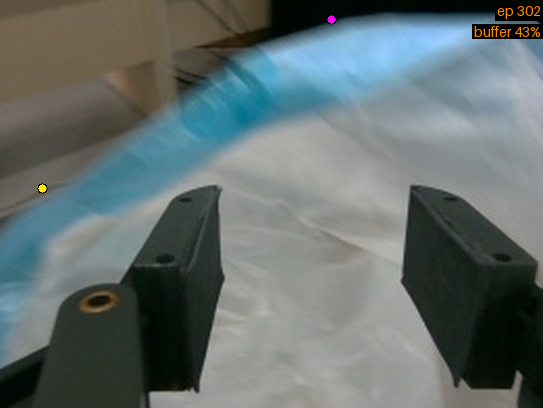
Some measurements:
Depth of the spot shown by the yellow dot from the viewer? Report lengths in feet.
About 5.0 feet.

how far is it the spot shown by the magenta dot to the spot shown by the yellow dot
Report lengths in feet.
Around 3.6 feet.

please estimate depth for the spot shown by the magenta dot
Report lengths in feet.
I'd say 4.4 feet.

